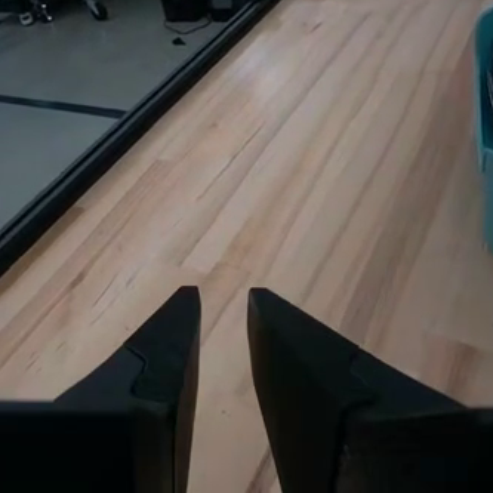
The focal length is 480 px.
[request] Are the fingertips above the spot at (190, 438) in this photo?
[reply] Yes.
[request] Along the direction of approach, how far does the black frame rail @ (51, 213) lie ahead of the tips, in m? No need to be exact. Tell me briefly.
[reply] 0.29 meters in the pointing direction.
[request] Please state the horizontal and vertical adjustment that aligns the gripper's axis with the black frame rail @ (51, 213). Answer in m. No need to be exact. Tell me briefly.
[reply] Move the gripper 0.13 meters left and 0.07 meters down.
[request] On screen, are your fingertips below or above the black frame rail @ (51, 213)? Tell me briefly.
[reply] In the shot, the fingertips are below the black frame rail @ (51, 213).
